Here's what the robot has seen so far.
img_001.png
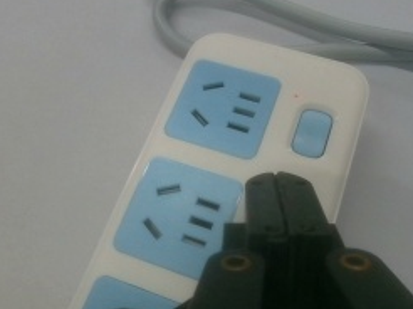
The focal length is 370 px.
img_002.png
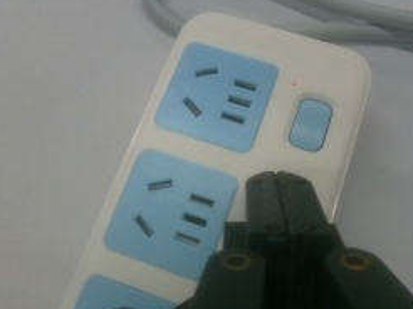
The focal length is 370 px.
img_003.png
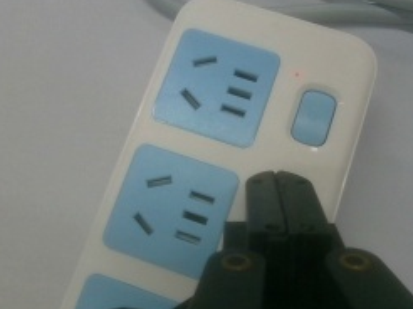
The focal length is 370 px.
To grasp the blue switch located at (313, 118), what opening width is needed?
0.4 in
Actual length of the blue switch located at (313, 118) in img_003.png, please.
0.7 in
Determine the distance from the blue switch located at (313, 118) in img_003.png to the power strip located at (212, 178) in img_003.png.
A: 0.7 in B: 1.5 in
B
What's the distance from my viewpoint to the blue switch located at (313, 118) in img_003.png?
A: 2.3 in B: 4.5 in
B
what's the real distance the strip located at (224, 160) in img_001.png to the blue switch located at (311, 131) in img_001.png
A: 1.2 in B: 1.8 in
A
